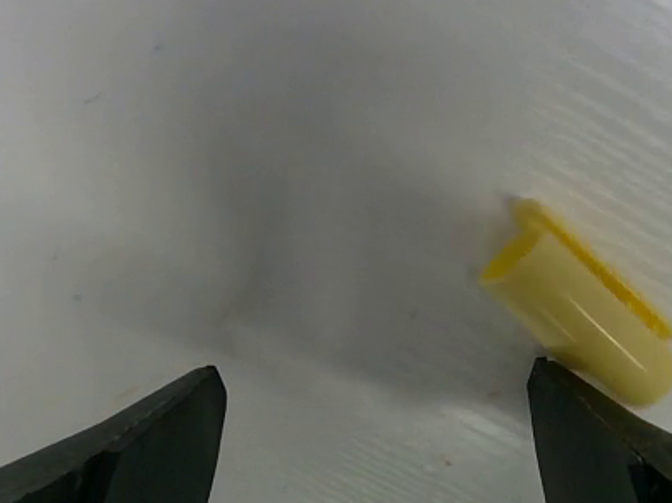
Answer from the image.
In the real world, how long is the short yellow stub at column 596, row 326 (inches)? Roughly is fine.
I'd put the short yellow stub at column 596, row 326 at 2 in.

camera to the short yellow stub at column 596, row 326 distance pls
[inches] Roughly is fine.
Its depth is about 6 in.

